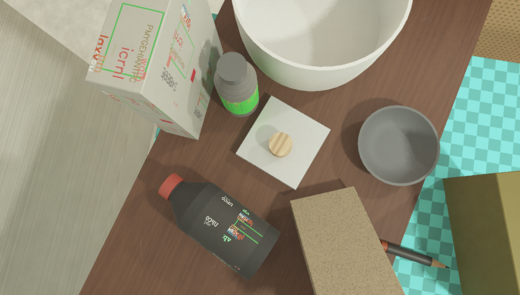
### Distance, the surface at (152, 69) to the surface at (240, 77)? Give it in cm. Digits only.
9.8

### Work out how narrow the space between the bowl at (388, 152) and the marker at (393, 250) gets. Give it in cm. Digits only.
6.9

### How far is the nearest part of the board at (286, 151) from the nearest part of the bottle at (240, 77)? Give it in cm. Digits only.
0.9

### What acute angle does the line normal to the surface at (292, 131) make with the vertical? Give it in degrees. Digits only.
0

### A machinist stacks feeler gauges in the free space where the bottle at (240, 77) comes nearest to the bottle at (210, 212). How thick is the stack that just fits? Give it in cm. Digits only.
9.0

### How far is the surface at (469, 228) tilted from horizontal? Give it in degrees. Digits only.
90

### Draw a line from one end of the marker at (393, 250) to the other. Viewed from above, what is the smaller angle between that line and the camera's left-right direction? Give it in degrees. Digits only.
18

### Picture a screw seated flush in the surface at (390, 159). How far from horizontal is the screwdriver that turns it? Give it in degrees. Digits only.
90

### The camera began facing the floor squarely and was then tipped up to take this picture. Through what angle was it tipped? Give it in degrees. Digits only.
9

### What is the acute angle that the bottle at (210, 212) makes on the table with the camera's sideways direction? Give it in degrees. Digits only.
36

